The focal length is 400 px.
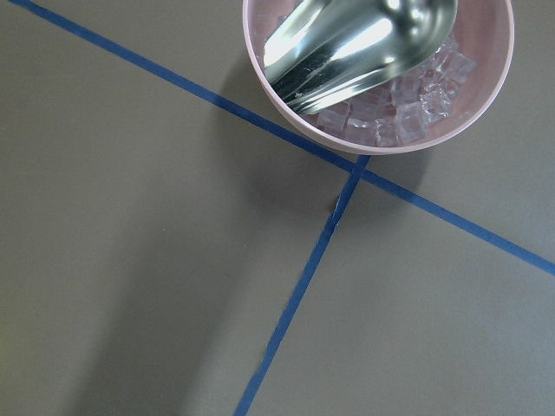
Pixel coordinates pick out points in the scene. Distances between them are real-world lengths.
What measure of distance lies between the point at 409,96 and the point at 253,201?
0.521 feet

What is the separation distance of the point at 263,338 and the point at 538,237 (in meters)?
0.27

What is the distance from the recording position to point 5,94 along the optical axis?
358mm

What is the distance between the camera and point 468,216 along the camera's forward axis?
0.37 meters

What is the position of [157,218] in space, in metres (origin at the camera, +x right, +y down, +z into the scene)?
(-0.107, 0.011, 0.354)

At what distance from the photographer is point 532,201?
1.236ft

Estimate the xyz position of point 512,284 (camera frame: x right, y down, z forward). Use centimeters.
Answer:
(21.4, 7.2, 36.7)

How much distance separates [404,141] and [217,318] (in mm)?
217

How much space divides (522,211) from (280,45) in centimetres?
27.0

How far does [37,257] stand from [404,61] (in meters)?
0.34

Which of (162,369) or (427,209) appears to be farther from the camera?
(427,209)

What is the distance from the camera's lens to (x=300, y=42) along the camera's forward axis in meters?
0.31

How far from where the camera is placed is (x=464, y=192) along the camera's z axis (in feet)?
1.23

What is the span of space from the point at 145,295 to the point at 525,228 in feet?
1.15

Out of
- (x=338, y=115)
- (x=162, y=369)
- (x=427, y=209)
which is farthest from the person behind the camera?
(x=427, y=209)

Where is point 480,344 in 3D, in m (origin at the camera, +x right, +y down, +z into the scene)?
(0.182, 0.124, 0.360)

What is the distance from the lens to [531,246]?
0.37 m

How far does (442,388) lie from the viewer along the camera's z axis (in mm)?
353

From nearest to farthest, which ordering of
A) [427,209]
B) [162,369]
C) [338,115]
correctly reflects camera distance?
[338,115] → [162,369] → [427,209]

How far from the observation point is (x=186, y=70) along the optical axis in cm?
37.1

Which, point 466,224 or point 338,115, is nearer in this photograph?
point 338,115

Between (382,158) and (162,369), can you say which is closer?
(162,369)

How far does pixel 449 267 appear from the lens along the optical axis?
1.199ft
